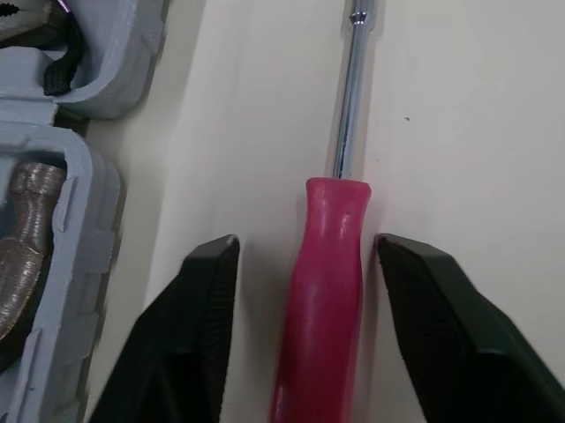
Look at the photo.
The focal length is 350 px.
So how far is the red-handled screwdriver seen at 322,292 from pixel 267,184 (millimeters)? 38 mm
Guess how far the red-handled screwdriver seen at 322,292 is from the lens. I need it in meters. 0.091 m
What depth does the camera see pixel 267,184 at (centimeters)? 10.9 cm
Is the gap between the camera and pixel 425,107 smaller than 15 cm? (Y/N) Y
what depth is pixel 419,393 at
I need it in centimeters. 8.1 cm
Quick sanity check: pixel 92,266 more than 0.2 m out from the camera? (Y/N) N
